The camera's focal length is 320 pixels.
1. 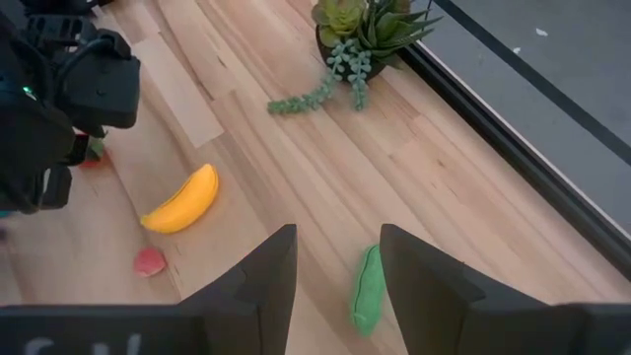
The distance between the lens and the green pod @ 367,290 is 30.4 cm.
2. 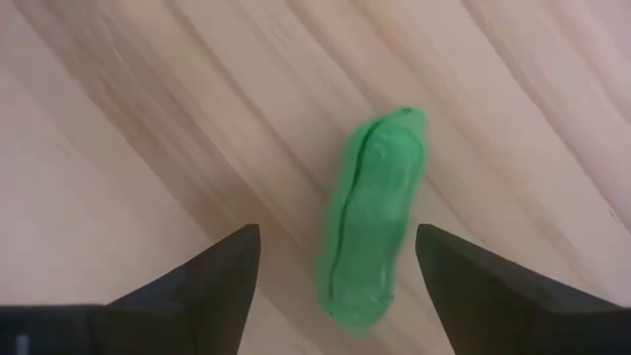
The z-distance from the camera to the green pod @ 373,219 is 11.3 cm.
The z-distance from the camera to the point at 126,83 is 13.4 cm.
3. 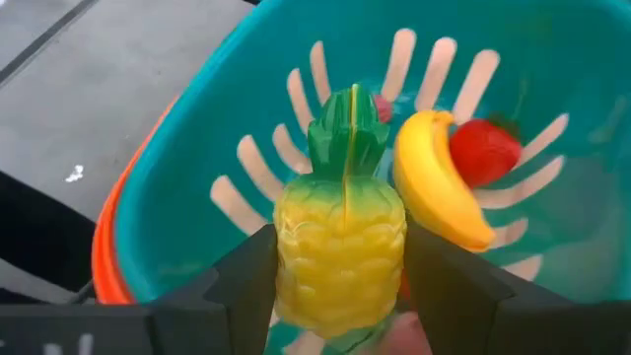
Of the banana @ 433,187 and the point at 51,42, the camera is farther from the point at 51,42.
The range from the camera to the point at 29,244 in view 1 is 35.5 cm.
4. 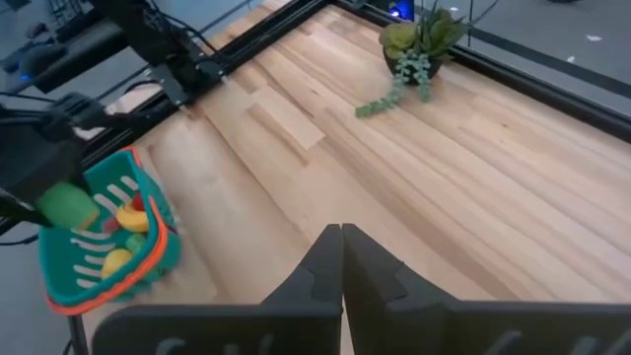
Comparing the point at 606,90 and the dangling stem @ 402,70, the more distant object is the point at 606,90.
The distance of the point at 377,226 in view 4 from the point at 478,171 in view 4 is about 15.8 cm.
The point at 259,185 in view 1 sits 37.2 cm from the camera.
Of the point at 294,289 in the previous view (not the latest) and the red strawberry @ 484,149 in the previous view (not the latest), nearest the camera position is the point at 294,289 in the previous view (not the latest).
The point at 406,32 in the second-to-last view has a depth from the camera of 19.3 cm.
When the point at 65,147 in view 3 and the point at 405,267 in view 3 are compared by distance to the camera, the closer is the point at 405,267 in view 3.
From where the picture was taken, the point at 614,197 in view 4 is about 37.1 cm away.
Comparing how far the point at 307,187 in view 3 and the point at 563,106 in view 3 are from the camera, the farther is the point at 563,106 in view 3.
